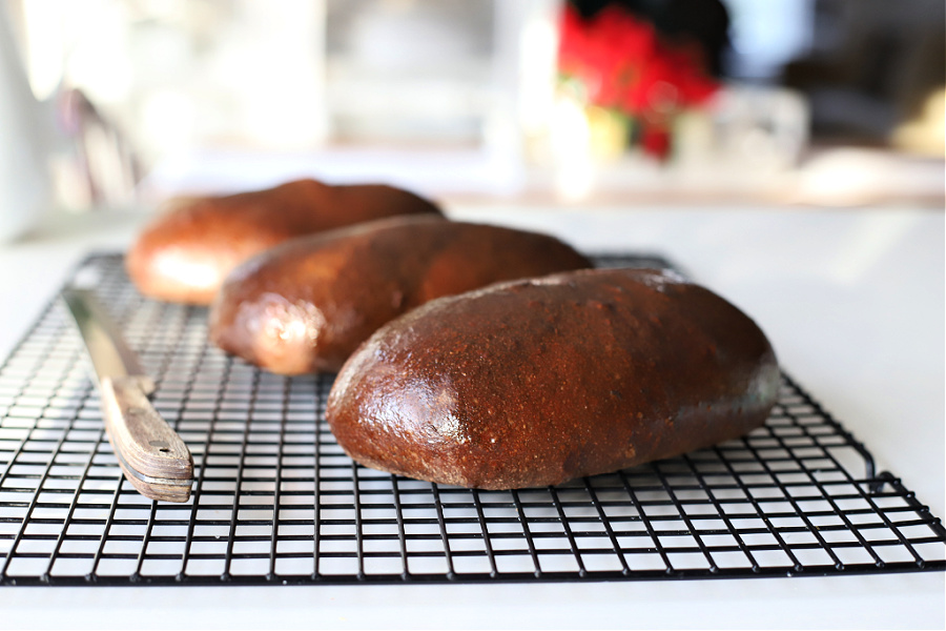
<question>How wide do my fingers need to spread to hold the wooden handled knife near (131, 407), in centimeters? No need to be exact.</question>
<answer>2 cm</answer>
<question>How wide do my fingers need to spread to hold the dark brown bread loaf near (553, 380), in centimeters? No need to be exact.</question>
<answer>7 cm</answer>
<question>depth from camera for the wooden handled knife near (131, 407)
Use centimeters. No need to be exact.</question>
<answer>49 cm</answer>
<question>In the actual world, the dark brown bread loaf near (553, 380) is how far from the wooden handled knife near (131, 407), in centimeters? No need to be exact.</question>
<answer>16 cm</answer>
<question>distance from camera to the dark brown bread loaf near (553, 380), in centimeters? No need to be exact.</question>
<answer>45 cm</answer>
